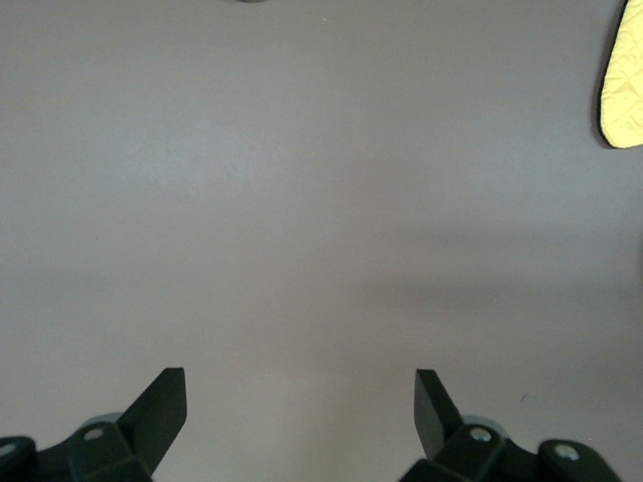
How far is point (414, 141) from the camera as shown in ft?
1.948

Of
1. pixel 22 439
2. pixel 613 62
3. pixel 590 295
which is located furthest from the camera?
pixel 590 295

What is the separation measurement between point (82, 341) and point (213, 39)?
0.531 meters

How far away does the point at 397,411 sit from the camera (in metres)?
0.655

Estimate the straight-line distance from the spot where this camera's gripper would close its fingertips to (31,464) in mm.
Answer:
92

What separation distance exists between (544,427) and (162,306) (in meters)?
0.674

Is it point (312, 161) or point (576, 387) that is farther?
point (576, 387)

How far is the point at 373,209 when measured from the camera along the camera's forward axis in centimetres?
60.8

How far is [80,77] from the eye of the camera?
1.928 ft

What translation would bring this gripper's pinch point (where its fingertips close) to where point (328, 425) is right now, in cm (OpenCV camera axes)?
(1.6, 24.5, 49.7)

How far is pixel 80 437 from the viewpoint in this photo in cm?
10.4

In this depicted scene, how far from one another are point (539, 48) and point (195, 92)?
519 millimetres

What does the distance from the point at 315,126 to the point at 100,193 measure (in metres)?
0.355

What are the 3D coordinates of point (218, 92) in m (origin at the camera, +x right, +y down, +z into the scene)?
(-0.161, -0.231, 0.588)

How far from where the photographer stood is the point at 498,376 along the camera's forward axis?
645mm

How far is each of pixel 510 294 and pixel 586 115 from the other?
0.296 meters

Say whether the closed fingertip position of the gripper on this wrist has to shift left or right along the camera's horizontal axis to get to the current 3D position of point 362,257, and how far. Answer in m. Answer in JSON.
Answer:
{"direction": "right", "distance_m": 0.070}

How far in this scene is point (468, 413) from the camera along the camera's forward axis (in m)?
0.655

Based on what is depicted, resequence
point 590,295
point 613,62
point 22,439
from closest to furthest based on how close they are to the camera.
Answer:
point 22,439
point 613,62
point 590,295

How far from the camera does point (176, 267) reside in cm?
62.6

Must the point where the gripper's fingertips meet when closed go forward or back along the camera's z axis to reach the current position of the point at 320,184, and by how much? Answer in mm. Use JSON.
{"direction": "forward", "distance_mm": 440}

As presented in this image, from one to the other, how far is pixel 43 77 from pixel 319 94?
422mm

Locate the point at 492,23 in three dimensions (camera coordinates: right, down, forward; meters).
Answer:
(0.248, -0.328, 0.570)

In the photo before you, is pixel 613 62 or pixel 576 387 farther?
pixel 576 387

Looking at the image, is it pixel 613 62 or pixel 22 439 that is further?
pixel 613 62

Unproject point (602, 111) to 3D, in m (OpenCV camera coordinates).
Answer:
(0.412, -0.198, 0.573)

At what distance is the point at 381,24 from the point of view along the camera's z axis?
0.572 meters
